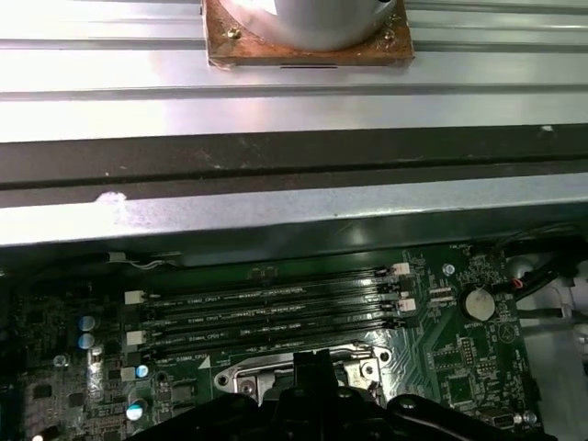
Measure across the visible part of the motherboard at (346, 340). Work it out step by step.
True span ~ 29.0 cm
Edge pixels: (24, 348), (521, 336)
Span in the image = sqrt((521 - 24)**2 + (348 - 336)**2) = 497 px
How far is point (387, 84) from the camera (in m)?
0.280
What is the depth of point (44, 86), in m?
0.237
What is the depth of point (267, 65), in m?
0.266
